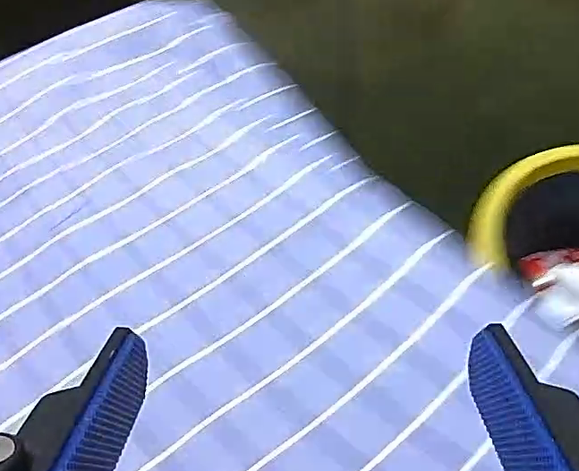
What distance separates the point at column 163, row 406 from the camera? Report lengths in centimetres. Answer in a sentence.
The point at column 163, row 406 appears at a camera distance of 21.7 cm.
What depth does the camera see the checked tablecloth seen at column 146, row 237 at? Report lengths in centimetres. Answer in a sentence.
The distance between the lens and the checked tablecloth seen at column 146, row 237 is 28.1 cm.
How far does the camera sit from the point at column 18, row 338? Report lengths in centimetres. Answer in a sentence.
From the viewpoint of this photo, the point at column 18, row 338 is 23.9 cm away.
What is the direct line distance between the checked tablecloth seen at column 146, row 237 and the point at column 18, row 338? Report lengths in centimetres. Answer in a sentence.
The point at column 18, row 338 lies at a distance from the checked tablecloth seen at column 146, row 237 of about 8.5 cm.
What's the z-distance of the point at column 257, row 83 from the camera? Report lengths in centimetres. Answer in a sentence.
From the viewpoint of this photo, the point at column 257, row 83 is 40.8 cm away.
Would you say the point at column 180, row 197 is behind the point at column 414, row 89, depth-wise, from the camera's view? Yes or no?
no
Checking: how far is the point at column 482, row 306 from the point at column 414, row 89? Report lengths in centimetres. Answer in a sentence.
The real-world distance between the point at column 482, row 306 and the point at column 414, row 89 is approximately 58.5 cm.
